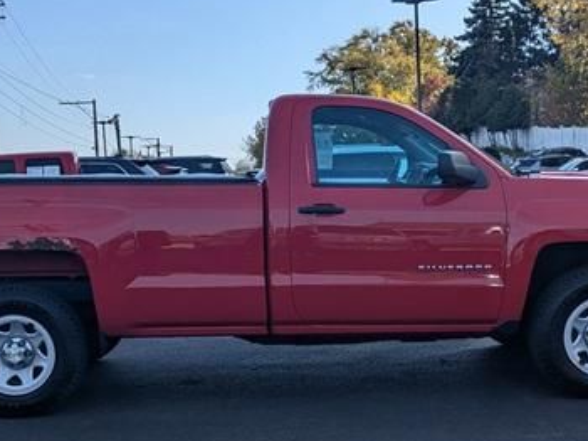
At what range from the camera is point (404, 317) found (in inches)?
231

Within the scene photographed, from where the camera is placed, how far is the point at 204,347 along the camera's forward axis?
319 inches

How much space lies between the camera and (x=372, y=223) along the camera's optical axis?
18.9 ft

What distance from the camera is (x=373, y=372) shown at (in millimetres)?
6925

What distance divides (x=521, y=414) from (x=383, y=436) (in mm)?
999

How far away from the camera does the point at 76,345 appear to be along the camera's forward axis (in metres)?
5.77

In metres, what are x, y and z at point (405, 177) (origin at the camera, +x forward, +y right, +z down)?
(5.97, 0.74, -0.28)

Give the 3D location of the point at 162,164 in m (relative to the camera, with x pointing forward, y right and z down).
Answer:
(19.95, -2.97, -1.26)

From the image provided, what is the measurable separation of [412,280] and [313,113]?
129 centimetres

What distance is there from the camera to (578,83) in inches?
2197

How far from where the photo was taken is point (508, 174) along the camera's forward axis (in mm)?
5983

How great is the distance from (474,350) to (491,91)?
233 feet

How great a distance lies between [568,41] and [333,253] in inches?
1755

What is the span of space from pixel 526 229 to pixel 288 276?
5.22ft

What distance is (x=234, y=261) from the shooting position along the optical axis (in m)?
5.77

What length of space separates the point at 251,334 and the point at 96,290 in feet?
3.48

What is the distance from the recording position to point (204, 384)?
669 centimetres

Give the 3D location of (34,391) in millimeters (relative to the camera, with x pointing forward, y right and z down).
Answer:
(5789, -1715, 1127)
